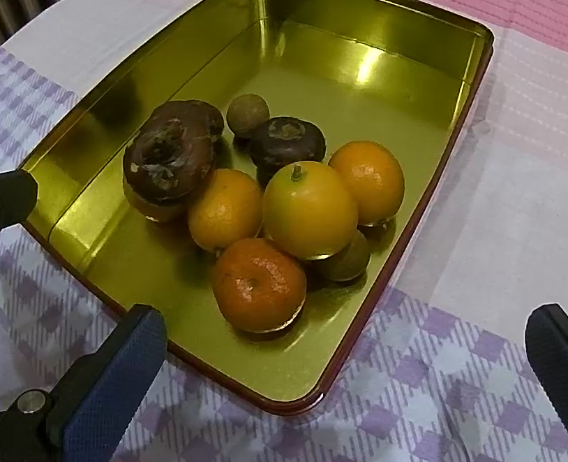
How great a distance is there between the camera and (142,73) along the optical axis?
234 millimetres

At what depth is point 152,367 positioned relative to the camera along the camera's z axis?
0.104m

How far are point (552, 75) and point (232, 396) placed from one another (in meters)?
0.297

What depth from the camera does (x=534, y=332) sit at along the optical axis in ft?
0.310

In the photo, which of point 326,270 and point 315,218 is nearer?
point 315,218

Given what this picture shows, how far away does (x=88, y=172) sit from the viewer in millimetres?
231

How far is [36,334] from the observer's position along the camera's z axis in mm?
195

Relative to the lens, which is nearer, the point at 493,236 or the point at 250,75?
the point at 493,236

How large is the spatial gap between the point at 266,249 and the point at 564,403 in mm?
123

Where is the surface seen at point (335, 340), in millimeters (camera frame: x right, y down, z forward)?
(22, 48, 184)

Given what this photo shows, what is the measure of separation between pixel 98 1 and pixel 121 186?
0.248m

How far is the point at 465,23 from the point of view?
220mm

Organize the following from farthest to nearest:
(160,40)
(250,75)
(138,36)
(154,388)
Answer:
1. (138,36)
2. (250,75)
3. (160,40)
4. (154,388)

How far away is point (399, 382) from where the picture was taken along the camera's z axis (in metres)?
0.172

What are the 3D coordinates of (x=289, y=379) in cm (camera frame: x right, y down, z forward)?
(0.1, 6.3, 17.7)

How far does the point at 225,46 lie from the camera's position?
285 millimetres

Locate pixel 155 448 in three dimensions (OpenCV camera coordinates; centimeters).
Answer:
(-5.8, 9.5, 16.5)

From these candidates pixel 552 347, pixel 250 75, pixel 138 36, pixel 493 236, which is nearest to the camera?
pixel 552 347

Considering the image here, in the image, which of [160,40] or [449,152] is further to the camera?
[160,40]

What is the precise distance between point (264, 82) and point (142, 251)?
134 mm

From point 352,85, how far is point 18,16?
41.58 inches

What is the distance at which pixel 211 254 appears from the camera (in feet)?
0.689
